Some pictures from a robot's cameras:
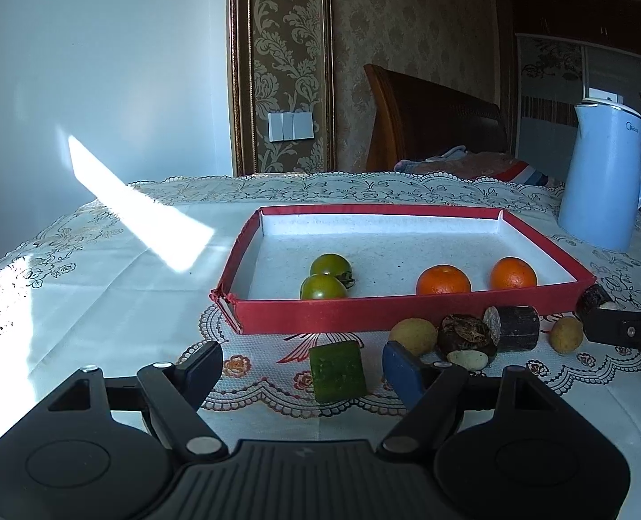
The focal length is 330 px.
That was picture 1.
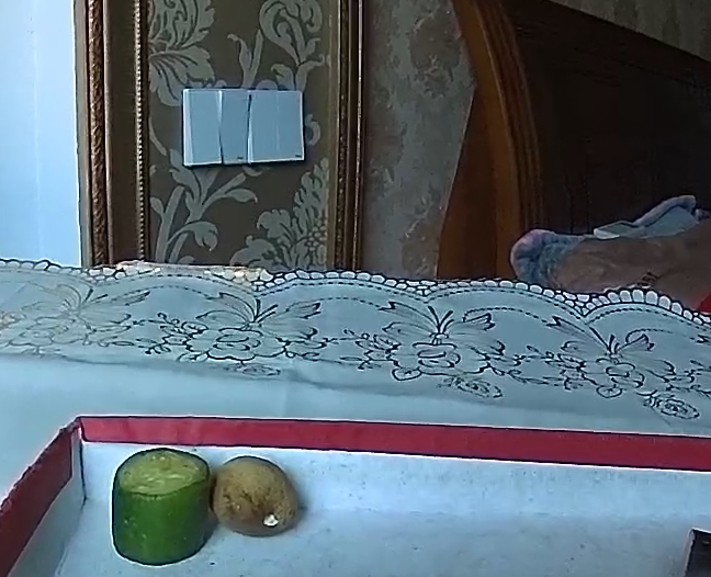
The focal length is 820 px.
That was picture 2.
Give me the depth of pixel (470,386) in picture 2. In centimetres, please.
43.9 centimetres.
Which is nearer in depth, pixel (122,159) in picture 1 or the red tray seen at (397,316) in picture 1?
The red tray seen at (397,316) in picture 1.
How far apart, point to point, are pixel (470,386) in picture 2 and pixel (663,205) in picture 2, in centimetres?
129.6 centimetres.
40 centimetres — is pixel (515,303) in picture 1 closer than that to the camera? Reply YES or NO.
YES.
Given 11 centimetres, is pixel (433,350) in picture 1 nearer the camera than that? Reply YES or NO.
NO.
